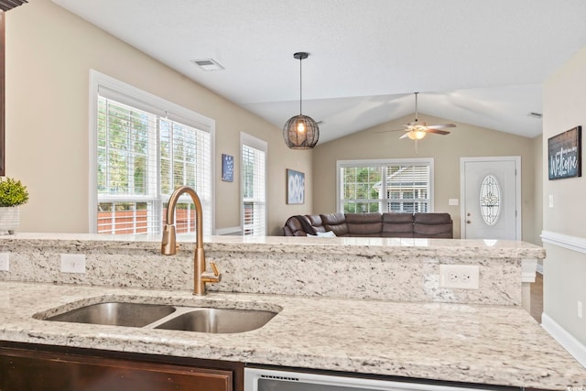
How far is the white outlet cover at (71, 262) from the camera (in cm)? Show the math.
Edges: (60, 263), (85, 263)
Actual size ≈ 10.3 cm
Size in the image = 85 - 60 = 25 px
Focal length ≈ 430 px
Depth = focal length * actual size / size in the image = 430 * 10.3 / 25 = 177.2 cm
